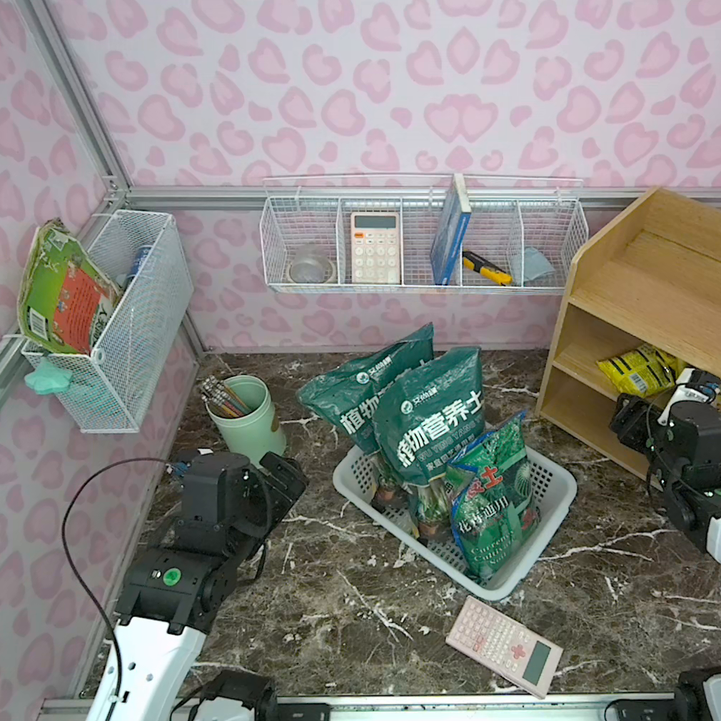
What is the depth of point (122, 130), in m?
0.890
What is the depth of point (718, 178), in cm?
96.9
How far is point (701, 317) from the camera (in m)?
0.830
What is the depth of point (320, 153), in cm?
93.1
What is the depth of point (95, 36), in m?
0.788
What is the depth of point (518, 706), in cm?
78.1
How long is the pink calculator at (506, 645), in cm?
16.3
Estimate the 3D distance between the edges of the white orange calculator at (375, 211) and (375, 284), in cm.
12.9
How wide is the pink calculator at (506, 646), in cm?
8.0
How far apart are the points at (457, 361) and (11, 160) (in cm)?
67.6
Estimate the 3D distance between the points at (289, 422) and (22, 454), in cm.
45.6
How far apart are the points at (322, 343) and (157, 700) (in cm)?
90.2
